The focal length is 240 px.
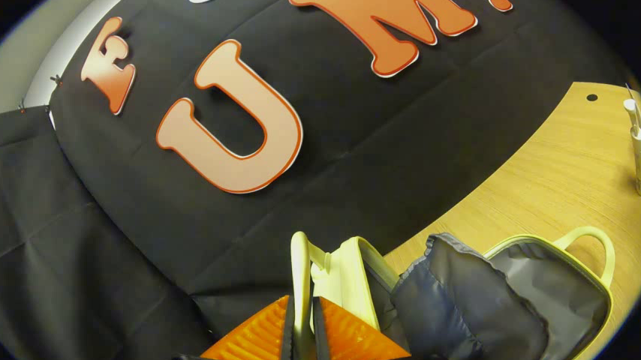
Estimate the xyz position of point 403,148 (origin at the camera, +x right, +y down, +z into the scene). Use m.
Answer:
(0.088, -0.038, 0.243)

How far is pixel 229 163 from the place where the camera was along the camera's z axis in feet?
0.814

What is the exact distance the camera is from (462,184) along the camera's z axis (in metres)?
0.262

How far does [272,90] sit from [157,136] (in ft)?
0.522

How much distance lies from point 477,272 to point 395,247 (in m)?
0.152

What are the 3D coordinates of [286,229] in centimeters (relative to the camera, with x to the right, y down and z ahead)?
(-4.0, 6.7, 27.7)

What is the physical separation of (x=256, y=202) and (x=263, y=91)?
13.7 centimetres

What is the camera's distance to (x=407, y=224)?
0.910ft

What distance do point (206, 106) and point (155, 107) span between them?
0.076 m

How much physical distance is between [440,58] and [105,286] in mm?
620

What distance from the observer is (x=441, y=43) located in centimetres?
20.2

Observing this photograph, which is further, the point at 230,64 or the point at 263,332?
the point at 230,64

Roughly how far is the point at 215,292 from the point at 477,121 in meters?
0.464

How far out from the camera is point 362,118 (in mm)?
231

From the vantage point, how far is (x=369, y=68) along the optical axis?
21.5 centimetres

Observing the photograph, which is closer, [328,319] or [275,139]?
[328,319]

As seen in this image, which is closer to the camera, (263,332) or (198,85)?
(263,332)

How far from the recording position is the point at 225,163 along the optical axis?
0.814 ft

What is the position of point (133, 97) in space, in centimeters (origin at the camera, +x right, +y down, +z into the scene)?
(-23.9, -13.1, 22.7)

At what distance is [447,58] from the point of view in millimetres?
207

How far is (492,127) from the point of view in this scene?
233mm
